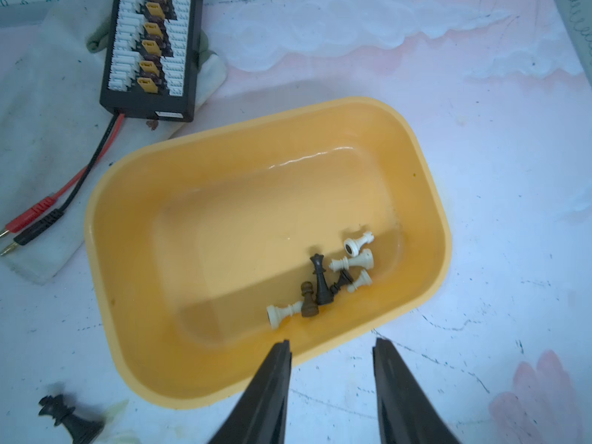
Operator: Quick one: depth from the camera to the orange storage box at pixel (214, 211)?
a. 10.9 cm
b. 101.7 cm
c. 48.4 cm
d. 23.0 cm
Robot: d.
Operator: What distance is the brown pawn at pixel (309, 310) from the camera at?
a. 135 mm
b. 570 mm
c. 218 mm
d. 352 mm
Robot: c.
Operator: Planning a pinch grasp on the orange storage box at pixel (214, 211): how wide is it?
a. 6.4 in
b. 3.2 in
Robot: a.
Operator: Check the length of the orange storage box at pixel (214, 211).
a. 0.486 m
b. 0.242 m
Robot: b.
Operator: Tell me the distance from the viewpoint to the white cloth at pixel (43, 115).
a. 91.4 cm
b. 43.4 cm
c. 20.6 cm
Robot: c.
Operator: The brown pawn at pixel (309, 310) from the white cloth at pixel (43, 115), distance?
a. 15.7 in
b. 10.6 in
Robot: b.
